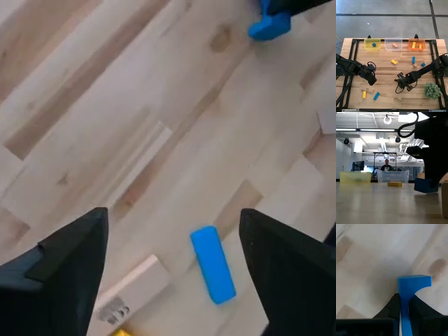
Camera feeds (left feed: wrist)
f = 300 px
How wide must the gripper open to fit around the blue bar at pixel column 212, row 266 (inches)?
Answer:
about 1 in
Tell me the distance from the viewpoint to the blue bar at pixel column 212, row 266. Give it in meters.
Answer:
about 0.30 m
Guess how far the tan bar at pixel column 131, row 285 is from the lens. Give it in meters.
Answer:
about 0.29 m
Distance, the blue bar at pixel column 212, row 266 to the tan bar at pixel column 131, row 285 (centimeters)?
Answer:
about 8 cm
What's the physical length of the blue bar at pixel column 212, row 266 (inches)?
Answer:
about 3 in
